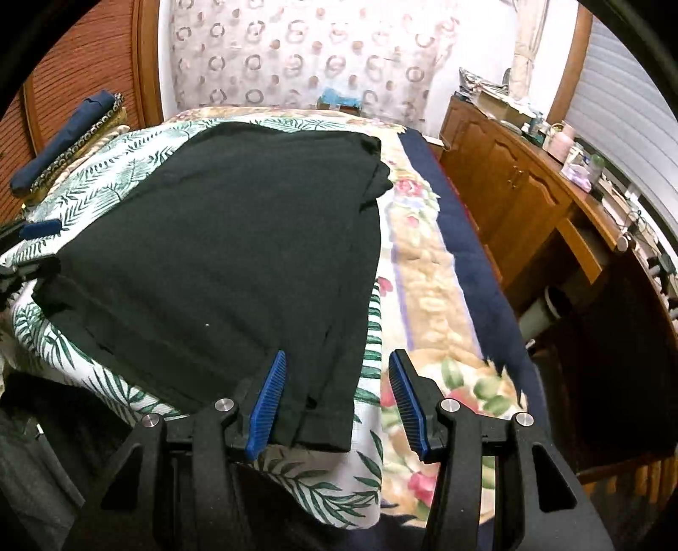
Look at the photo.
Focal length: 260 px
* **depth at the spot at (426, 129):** 75.5 in
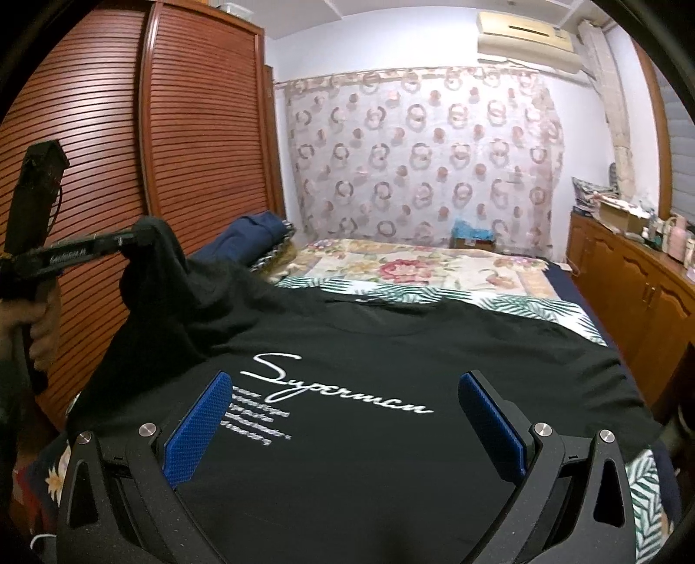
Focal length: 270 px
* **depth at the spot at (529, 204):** 64.6 in
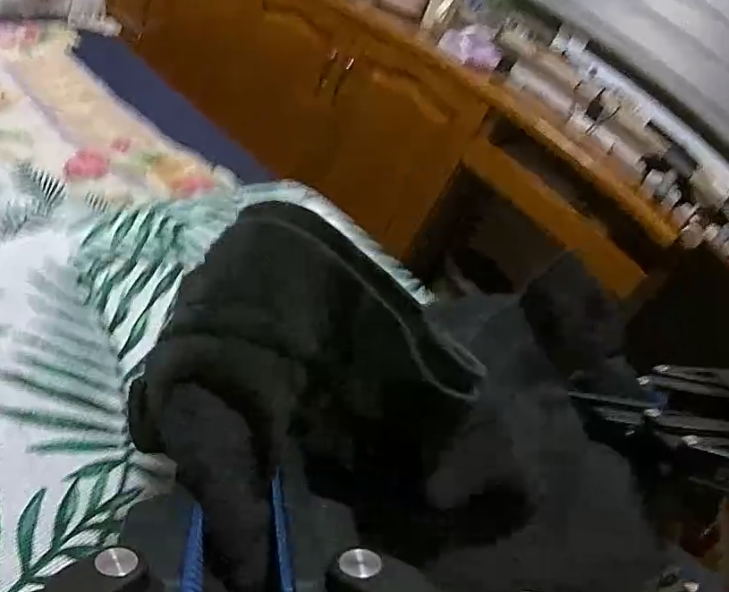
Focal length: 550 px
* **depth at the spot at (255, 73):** 58.0 in
